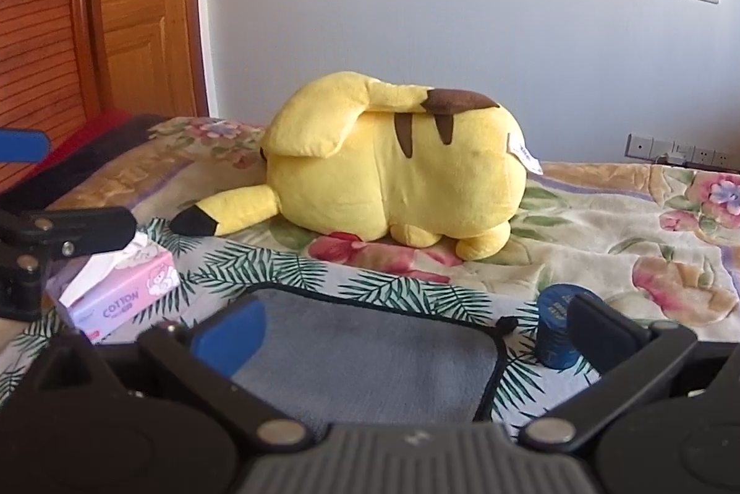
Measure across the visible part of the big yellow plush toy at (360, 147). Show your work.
True size ~ 22.2 cm
Edges: (353, 235), (367, 76)
Apparent size = sqrt((367 - 353)**2 + (235 - 76)**2) = 160 px
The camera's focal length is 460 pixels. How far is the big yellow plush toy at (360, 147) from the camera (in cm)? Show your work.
Depth = focal length * true size / apparent size = 460 * 22.2 / 160 = 63.8 cm
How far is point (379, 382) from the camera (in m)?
0.386
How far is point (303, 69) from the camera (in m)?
1.730
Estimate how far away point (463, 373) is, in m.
0.400
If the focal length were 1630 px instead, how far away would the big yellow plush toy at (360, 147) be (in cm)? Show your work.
Depth = focal length * true size / apparent size = 1630 * 22.2 / 160 = 226.2 cm
